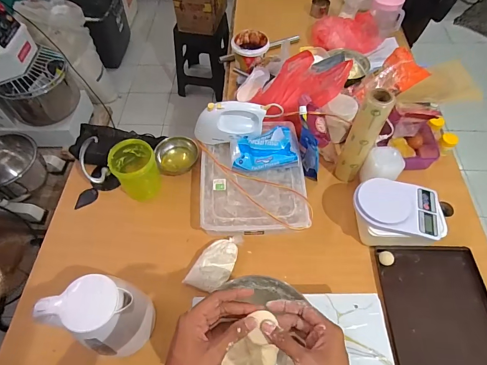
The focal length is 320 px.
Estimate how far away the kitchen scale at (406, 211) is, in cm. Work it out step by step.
Edges: (354, 212), (444, 212)
Real size ≈ 21.7 cm
Size in pixels = 444 − 354 = 90 px
Depth = focal length × real size / size in pixels = 320 × 21.7 / 90 = 77.2 cm
